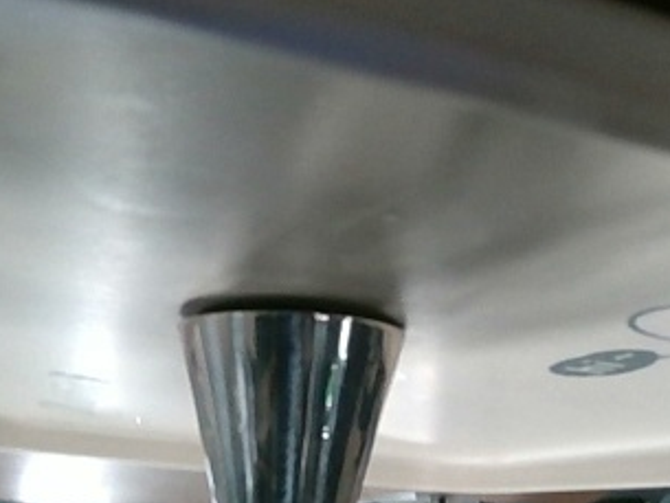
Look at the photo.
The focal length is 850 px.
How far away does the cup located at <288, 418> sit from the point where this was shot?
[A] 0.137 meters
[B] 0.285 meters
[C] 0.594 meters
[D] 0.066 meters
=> [A] 0.137 meters
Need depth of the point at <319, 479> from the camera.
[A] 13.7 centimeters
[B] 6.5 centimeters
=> [A] 13.7 centimeters
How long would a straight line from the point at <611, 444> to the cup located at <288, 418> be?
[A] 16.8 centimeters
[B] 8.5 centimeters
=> [A] 16.8 centimeters
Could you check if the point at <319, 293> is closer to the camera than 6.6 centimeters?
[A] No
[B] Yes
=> [A] No
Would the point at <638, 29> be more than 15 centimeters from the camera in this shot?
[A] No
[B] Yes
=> [A] No
